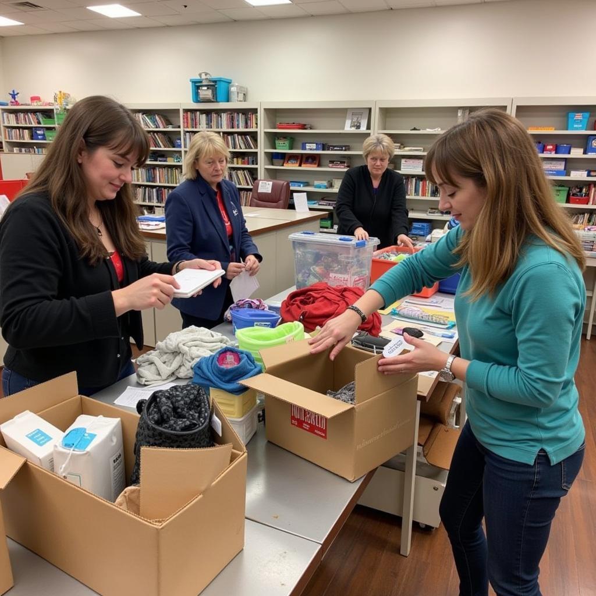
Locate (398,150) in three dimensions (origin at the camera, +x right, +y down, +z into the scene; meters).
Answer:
(1.20, -1.75, 5.78)

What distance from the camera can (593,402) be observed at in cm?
330

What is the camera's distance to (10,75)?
321 inches

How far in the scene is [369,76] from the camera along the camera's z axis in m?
6.07

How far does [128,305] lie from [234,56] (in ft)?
20.8

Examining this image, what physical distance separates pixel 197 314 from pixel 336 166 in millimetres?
4307

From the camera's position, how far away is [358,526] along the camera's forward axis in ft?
6.95

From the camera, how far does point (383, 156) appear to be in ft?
11.1

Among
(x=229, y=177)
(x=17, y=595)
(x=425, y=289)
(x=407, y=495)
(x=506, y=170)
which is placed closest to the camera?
(x=17, y=595)

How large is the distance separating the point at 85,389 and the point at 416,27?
229 inches

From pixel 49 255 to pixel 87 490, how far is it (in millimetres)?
656

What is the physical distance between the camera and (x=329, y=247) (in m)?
2.51

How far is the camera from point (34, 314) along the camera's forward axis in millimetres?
1144

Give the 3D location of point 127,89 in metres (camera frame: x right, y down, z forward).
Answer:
(-2.59, -3.17, 7.39)

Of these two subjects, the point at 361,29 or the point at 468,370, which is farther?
the point at 361,29

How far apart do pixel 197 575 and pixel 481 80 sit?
19.8ft

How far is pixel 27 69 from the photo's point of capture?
7.98 m

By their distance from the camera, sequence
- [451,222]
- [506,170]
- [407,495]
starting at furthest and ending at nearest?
[451,222], [407,495], [506,170]

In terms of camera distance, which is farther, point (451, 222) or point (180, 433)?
point (451, 222)

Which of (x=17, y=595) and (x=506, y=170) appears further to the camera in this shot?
(x=506, y=170)

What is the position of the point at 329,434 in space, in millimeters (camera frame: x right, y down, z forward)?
(75, 330, 1178)

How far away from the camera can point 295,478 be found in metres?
1.19

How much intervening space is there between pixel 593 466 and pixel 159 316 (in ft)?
9.73
